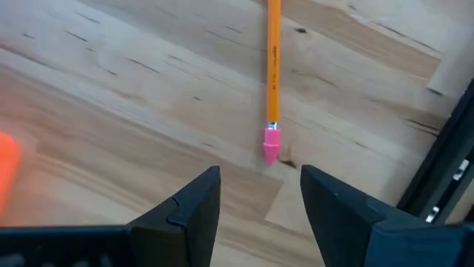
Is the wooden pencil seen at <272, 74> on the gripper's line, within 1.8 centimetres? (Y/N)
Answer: N
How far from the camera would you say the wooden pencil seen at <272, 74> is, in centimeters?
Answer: 16
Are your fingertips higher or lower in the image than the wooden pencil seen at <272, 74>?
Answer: lower
